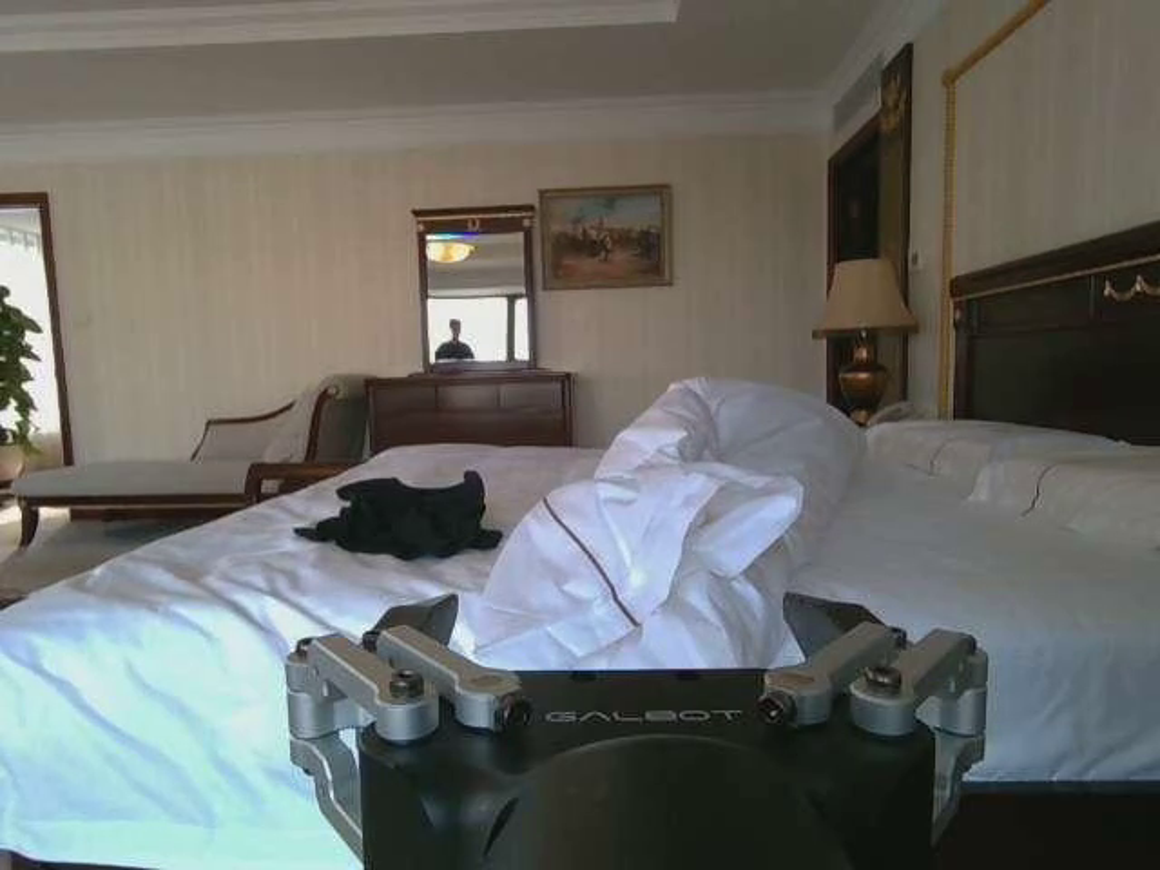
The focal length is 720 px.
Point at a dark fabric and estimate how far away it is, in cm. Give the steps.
Location: (392, 517)
Opposite edges: (317, 525), (483, 512)
Size in pixels = √((483 - 317)² + (525 - 512)²) = 167 px
Actual size ≈ 26.5 cm
Depth = focal length × actual size / size in pixels = 720 × 26.5 / 167 = 114.3 cm
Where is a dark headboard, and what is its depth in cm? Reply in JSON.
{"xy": [1057, 327], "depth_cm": 204.5}
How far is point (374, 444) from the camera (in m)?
4.016
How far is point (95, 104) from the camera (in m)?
4.028
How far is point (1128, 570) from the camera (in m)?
1.014
